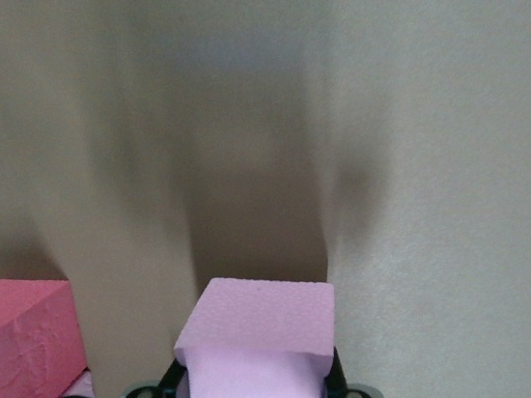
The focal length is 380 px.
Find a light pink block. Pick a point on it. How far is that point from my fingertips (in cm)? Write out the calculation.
Where the fingertips would meet: pixel (259, 377), depth ≈ 16.4 cm
Light pink block: pixel (255, 345), depth ≈ 13.2 cm
Forward = object depth - fingertip depth = 13.2 - 16.4 = -3.2 cm
Right of the fingertips ≈ 0.1 cm
Down from the fingertips ≈ -2.4 cm
Total distance = √(forward² + right² + down²) = √((-3.2)² + 0.1² + (-2.4)²) = 4.0 cm
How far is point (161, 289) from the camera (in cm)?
20.9
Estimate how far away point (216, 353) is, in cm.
13.3
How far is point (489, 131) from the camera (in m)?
0.163
